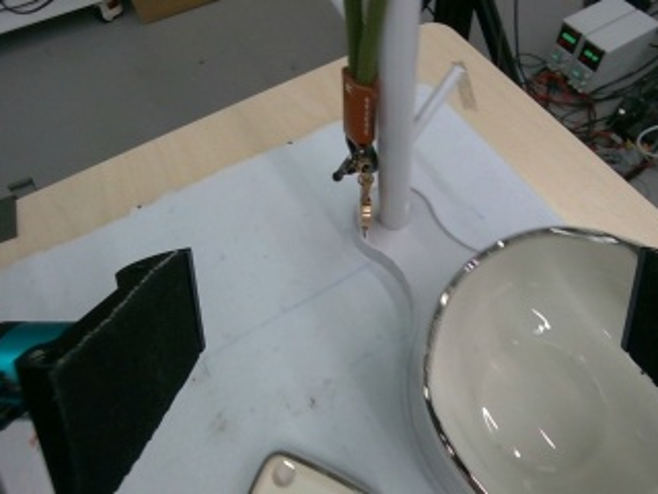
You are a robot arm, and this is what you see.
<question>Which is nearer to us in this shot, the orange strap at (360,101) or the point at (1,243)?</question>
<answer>The closer one is the orange strap at (360,101).</answer>
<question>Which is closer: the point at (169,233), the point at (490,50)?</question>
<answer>That would be the point at (169,233).</answer>
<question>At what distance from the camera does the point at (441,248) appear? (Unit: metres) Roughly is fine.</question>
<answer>About 0.29 meters from the camera.</answer>
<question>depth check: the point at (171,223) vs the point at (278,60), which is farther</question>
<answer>The point at (278,60) is further.</answer>
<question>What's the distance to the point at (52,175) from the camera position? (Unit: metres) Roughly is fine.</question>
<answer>1.29 meters, roughly.</answer>
